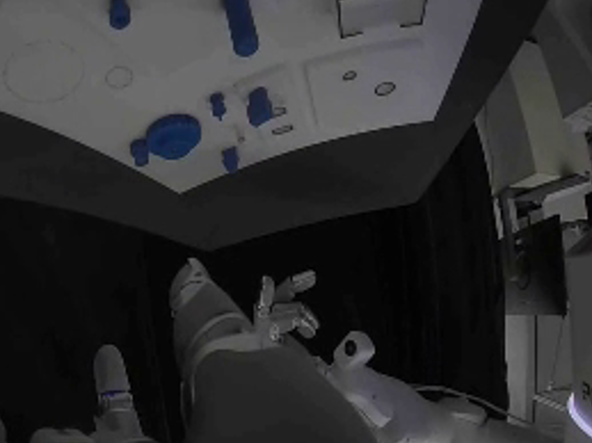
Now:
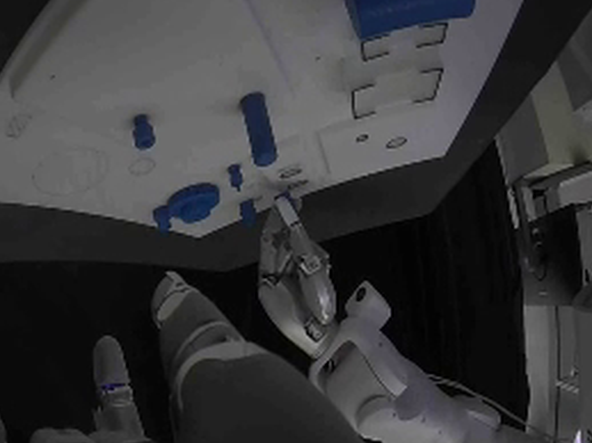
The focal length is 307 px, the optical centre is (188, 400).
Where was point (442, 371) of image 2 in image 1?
[424, 378]
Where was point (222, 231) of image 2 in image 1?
[204, 189]
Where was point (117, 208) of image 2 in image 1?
[93, 134]
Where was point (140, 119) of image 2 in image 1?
[117, 0]
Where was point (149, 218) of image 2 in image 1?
[126, 153]
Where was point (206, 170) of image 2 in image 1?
[187, 95]
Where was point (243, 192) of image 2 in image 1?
[226, 134]
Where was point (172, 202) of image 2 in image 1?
[151, 133]
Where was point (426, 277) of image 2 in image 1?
[409, 279]
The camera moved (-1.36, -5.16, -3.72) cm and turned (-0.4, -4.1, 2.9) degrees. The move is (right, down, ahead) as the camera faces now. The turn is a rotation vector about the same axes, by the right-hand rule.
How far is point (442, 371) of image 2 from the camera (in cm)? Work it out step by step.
Same point in image 1: (424, 378)
Lens distortion: too large to triangulate
Depth: about 110.8 cm
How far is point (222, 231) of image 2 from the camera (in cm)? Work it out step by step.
Same point in image 1: (204, 189)
Lens distortion: too large to triangulate
Depth: about 50.3 cm
